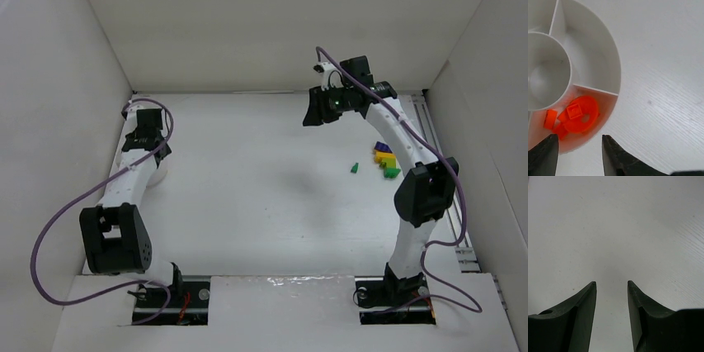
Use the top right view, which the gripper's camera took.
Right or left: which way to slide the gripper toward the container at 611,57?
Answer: right
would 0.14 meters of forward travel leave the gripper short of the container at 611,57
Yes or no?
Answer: no
